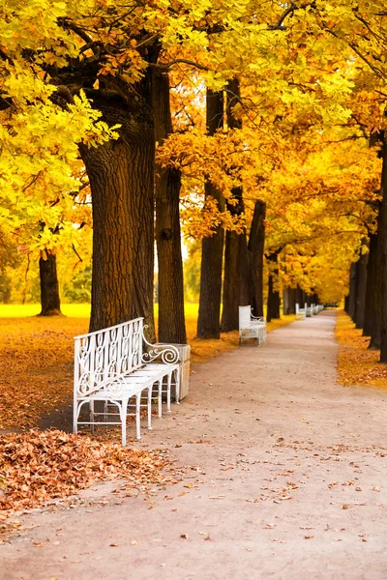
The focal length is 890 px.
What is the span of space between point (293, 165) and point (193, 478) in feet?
64.3

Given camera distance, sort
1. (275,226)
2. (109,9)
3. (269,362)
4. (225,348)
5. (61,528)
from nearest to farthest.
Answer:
(61,528)
(109,9)
(269,362)
(225,348)
(275,226)

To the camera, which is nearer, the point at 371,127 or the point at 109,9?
the point at 109,9

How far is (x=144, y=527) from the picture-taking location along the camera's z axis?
6312 millimetres

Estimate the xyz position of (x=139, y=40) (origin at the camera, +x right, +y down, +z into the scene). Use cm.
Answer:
(-76, -356, 1266)

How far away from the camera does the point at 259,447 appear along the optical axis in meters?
9.73

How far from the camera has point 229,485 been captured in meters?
7.72

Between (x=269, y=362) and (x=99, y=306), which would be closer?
(x=99, y=306)

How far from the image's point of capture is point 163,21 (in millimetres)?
10445

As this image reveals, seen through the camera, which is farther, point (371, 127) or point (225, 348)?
point (225, 348)

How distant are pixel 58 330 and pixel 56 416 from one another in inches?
756

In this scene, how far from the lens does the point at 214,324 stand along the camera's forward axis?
86.1ft

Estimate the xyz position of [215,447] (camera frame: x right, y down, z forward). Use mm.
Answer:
(236, 1704, 9648)

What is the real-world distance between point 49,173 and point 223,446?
3585 mm

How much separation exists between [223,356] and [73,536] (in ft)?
55.3

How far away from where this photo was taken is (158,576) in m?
5.23

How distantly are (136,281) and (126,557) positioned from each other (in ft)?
25.1

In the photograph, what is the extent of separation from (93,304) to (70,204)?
4.43 m

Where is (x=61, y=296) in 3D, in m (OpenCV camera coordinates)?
(-11.73, 0.56, 79.06)

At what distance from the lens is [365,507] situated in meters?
7.01

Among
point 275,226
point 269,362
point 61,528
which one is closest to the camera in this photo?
point 61,528

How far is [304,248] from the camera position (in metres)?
52.0

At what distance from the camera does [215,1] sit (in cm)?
1102
